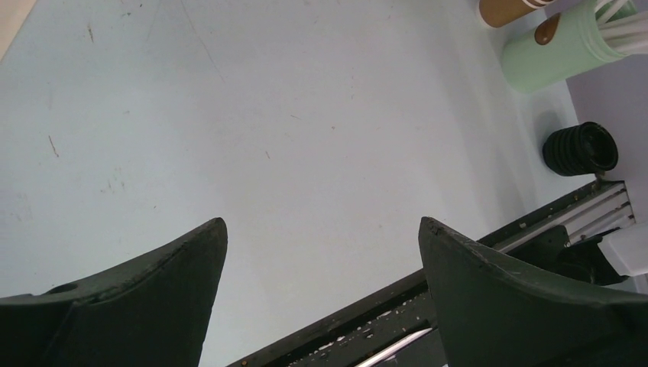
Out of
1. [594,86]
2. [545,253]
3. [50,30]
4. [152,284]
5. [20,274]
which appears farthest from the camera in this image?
[594,86]

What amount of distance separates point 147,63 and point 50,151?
0.149 metres

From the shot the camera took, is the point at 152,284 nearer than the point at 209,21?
Yes

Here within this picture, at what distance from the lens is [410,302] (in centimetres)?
49.9

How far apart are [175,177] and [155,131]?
2.36 inches

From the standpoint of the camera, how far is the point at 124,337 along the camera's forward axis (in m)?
0.074

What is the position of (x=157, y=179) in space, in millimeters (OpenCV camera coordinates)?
(-205, -7, 398)

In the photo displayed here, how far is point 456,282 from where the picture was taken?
0.349 ft

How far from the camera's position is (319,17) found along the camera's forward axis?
487mm

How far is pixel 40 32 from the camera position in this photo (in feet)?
1.212

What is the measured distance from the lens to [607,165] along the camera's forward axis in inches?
21.87

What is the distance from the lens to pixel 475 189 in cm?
56.0

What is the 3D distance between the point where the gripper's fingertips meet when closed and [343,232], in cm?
32.9

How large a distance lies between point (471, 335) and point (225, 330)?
38.3 cm

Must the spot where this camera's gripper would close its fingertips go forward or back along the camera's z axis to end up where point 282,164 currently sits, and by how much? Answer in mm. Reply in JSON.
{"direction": "forward", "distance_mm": 302}

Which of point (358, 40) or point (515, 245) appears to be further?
point (515, 245)

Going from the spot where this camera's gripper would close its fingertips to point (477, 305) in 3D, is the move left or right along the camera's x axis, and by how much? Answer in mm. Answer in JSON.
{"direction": "right", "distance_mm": 44}

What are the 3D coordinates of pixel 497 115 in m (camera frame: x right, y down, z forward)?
(0.309, -0.126, 0.590)

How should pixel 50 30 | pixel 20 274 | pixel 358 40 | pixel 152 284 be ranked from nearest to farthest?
1. pixel 152 284
2. pixel 20 274
3. pixel 50 30
4. pixel 358 40

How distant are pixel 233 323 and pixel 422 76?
0.468m

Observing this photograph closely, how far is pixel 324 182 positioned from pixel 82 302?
1.350 ft

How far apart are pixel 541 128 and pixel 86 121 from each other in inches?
28.94

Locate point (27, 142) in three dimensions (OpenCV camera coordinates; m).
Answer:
(-0.328, -0.046, 0.358)

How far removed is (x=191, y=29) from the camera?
424mm

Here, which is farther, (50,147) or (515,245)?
(515,245)

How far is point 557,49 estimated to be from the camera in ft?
1.680

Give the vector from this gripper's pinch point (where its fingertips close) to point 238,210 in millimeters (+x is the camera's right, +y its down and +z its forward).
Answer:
(-113, 16, 278)
